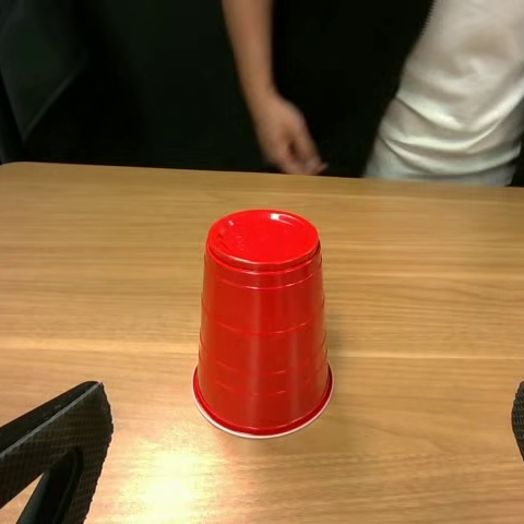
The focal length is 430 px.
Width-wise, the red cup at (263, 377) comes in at 70 millimetres.
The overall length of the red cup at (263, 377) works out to 136 millimetres.
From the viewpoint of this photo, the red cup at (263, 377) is 240 millimetres away.
